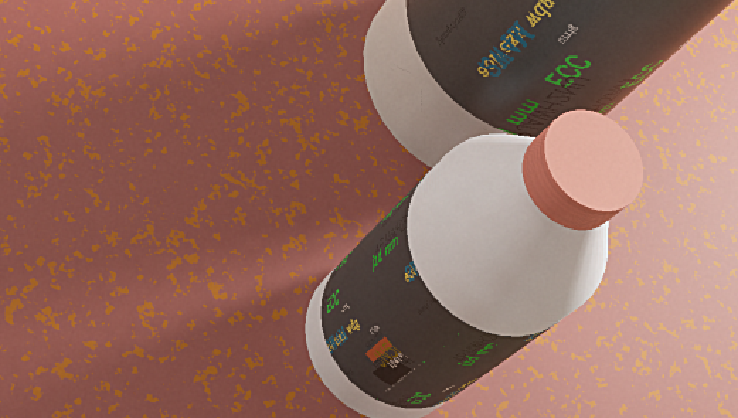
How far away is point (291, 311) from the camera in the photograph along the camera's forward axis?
1.765 feet

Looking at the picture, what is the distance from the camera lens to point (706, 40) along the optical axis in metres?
0.664

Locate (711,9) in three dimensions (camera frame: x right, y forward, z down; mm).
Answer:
(105, 490, -61)

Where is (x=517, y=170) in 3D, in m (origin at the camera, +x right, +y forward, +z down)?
(0.041, 0.438, -0.011)

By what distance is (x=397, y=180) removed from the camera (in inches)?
22.67

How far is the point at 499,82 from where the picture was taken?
0.531m

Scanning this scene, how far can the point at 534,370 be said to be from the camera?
566 millimetres

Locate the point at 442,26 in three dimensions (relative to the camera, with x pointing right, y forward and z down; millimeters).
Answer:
(25, 535, -62)

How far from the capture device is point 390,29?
57.0cm

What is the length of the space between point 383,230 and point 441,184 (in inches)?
1.52

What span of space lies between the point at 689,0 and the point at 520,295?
0.107 metres

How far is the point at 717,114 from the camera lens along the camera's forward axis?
0.649m

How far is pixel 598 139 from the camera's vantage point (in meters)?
0.430

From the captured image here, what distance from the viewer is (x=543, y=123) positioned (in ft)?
1.793
